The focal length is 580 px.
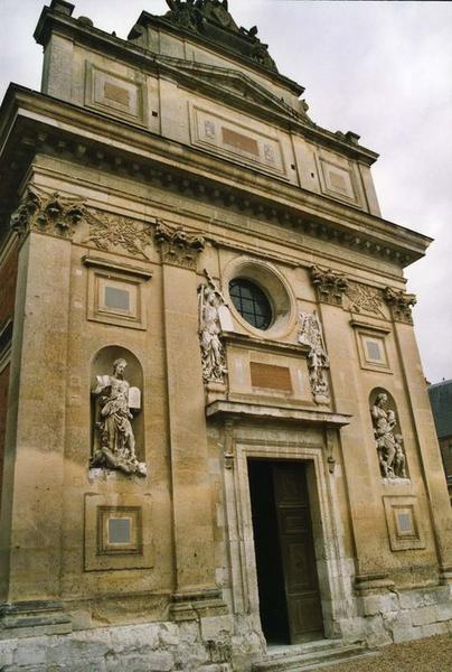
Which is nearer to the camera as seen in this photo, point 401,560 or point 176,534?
point 176,534

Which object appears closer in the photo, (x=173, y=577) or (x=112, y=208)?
(x=173, y=577)

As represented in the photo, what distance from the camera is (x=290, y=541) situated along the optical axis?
1084 centimetres

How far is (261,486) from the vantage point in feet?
38.8

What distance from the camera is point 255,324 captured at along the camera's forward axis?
40.8 feet

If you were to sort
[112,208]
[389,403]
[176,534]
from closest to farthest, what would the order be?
1. [176,534]
2. [112,208]
3. [389,403]

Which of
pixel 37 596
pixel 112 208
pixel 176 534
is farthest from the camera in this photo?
pixel 112 208

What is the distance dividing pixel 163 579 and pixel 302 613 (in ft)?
10.0

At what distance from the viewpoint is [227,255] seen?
39.4 feet

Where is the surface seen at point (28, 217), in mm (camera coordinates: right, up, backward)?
(-3342, 1997, -9805)

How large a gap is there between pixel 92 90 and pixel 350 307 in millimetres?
7392

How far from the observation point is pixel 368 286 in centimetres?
1439

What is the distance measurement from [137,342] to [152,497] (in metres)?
2.65

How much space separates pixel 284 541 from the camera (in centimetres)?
1078

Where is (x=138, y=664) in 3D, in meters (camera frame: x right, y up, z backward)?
(-1.21, -4.53, -8.00)

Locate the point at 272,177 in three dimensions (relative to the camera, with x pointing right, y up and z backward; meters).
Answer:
(1.02, 3.48, -12.73)

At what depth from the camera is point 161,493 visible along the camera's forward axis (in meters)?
9.32

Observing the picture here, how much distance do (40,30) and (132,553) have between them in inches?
403

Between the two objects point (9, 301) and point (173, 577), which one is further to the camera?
point (9, 301)

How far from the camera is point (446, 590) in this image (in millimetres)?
12062

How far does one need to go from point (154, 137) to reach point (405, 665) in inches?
397

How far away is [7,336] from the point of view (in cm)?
1066

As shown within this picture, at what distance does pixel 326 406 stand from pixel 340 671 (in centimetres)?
491
